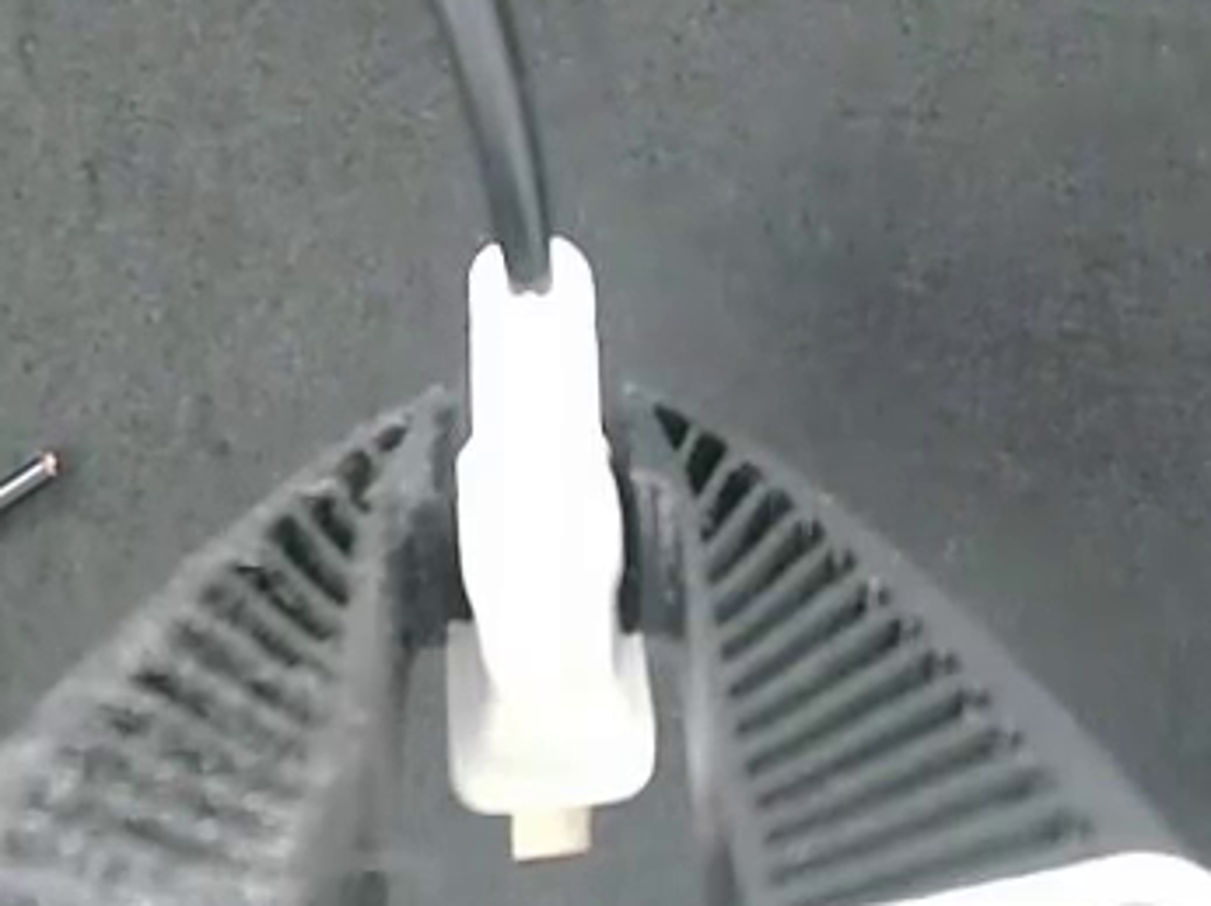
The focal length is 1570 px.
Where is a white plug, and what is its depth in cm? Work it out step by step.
Pixel: (551, 718)
Edges: (551, 257), (551, 851)
Size in pixels = 851 - 257 = 594 px
Physical size ≈ 4.8 cm
Depth = focal length * physical size / size in pixels = 1570 * 4.8 / 594 = 12.7 cm
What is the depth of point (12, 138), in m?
0.21
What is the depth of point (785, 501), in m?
0.12
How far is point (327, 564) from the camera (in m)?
0.11
